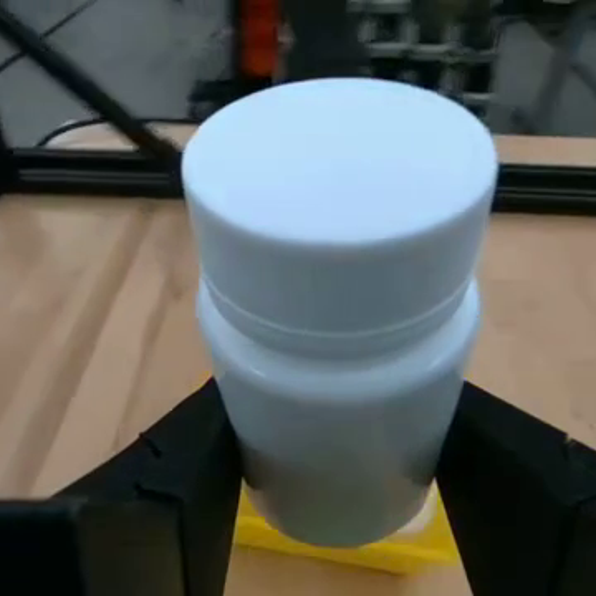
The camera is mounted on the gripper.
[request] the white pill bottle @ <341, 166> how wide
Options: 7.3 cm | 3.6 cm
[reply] 3.6 cm
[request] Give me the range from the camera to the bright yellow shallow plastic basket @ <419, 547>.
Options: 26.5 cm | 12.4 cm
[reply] 26.5 cm
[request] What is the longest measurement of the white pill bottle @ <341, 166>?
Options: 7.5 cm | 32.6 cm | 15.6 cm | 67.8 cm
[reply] 7.5 cm
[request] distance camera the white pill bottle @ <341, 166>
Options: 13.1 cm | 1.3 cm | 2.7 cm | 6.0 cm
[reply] 6.0 cm
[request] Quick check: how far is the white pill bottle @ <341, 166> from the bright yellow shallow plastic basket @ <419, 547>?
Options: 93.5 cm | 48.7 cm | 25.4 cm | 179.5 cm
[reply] 25.4 cm
